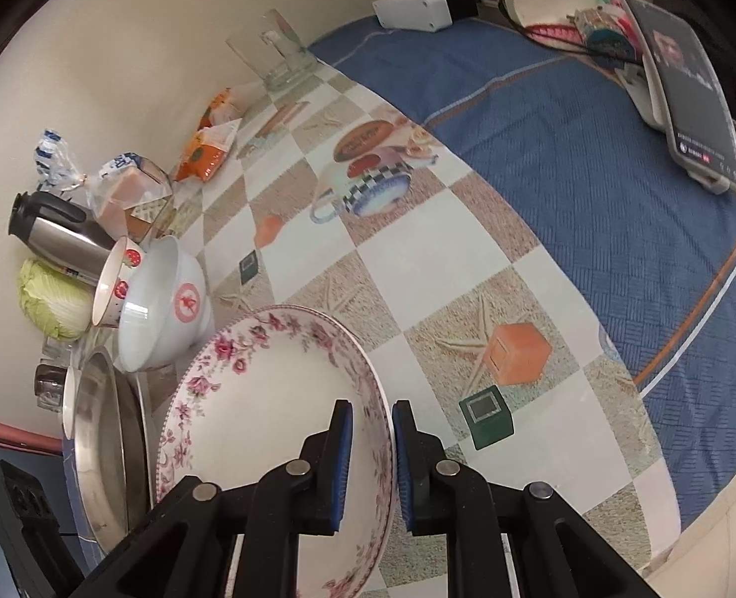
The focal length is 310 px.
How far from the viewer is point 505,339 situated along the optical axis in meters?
0.130

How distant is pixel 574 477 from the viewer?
9.4 centimetres

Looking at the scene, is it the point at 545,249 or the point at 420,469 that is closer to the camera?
the point at 420,469

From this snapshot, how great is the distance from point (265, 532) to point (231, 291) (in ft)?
0.687

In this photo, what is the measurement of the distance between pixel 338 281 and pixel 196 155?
0.926ft

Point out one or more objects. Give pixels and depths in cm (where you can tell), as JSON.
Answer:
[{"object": "phone", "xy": [686, 92]}, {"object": "glass mug", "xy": [273, 52]}, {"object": "steel kettle", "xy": [58, 237]}, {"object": "blue cloth", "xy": [586, 176], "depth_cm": 13.5}, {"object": "cabbage", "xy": [53, 296]}, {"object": "bagged loaf", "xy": [123, 192], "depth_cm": 31.9}]

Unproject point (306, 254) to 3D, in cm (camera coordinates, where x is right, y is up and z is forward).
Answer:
(-4.1, 3.0, 20.3)

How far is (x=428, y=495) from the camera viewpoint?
0.066 meters

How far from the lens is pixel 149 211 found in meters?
0.374

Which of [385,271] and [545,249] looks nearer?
[545,249]

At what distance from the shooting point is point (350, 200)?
20.3cm

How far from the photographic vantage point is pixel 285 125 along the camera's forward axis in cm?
28.9

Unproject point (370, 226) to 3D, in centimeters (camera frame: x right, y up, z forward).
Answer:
(0.1, 4.5, 18.7)

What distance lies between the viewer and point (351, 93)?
0.258 metres

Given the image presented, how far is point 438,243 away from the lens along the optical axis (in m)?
0.162

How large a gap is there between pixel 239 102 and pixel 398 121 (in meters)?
0.298

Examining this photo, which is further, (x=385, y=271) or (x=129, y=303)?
(x=129, y=303)
